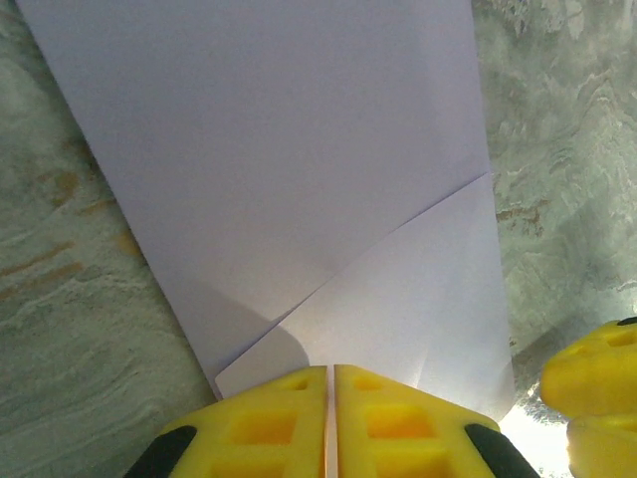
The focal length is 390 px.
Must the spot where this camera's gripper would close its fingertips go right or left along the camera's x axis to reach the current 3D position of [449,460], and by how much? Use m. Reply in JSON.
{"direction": "right", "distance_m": 0.017}

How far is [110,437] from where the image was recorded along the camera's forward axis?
2.67 inches

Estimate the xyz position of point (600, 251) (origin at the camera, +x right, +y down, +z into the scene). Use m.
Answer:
(0.132, 0.006, 0.184)

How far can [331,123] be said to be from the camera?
0.276ft

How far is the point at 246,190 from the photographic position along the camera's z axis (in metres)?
0.075

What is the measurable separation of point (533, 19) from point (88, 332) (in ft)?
0.481

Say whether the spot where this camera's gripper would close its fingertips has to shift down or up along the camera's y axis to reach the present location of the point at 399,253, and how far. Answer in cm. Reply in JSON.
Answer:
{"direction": "up", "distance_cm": 3.1}

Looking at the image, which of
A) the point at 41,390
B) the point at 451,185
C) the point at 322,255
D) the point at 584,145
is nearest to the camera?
the point at 41,390

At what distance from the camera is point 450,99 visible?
0.105 meters

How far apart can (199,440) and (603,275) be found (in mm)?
205

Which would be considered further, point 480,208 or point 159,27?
point 480,208

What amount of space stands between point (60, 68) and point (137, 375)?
5.1 cm

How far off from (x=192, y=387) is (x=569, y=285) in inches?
6.44

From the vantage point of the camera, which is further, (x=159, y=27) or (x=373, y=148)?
(x=373, y=148)

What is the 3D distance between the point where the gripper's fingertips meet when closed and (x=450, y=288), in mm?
49

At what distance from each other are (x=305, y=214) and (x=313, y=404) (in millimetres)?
38

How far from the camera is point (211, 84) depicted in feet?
0.224

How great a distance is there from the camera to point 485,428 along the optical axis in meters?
0.062

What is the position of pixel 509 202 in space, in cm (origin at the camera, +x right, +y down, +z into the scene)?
(6.2, -1.2, 13.0)

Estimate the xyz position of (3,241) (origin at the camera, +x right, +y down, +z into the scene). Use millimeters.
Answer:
(-46, 0, 55)

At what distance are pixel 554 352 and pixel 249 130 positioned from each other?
168 millimetres

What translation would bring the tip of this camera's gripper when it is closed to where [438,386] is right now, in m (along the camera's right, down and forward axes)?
(0.035, 0.012, 0.031)

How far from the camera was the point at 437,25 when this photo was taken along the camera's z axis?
0.098 meters

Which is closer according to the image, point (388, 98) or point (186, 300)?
point (186, 300)

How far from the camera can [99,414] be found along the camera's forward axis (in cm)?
6.6

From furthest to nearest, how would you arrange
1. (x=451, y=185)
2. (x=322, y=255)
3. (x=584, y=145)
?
1. (x=584, y=145)
2. (x=451, y=185)
3. (x=322, y=255)

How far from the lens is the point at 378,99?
0.297 feet
